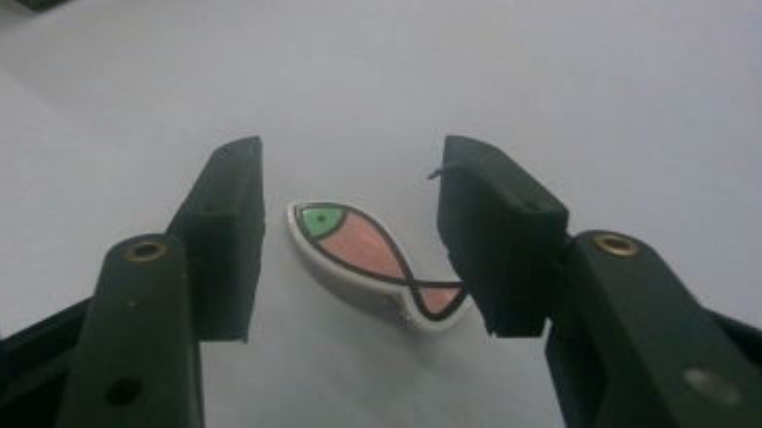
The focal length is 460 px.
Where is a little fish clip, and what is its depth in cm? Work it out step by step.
Location: (341, 236)
Endpoints: (289, 207), (462, 312)
Size in pixels = sqrt((462 - 289)**2 + (312 - 207)**2) = 202 px
True size ~ 5.6 cm
Distance from the camera = focal length * true size / size in pixels = 460 * 5.6 / 202 = 12.8 cm
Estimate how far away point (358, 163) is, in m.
0.15
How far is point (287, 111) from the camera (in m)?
0.17
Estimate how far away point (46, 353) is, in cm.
6.2
